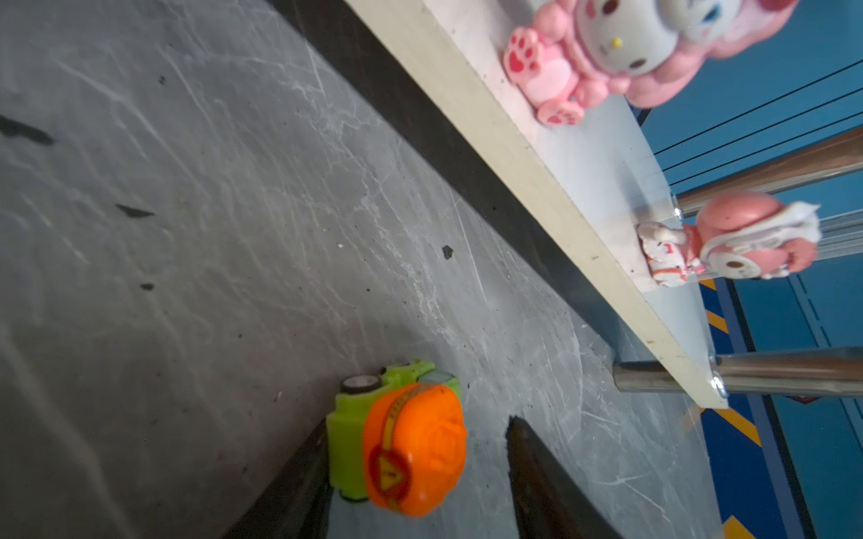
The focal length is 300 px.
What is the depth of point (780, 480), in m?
0.412
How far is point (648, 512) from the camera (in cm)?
24.4
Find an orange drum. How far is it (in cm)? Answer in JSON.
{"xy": [415, 433], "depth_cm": 7.4}
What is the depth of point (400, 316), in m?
0.129
